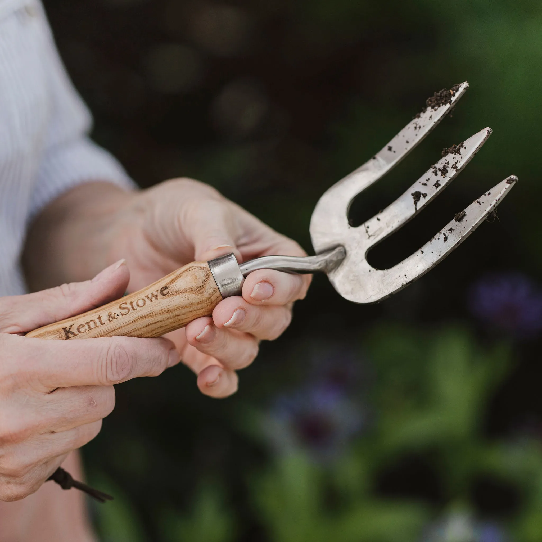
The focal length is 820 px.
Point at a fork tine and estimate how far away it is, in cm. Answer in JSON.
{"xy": [371, 174], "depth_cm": 41.3}
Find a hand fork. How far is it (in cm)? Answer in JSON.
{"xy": [326, 245], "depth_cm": 40.3}
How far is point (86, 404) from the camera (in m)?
0.356
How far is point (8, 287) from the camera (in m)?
0.442
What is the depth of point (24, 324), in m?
0.370
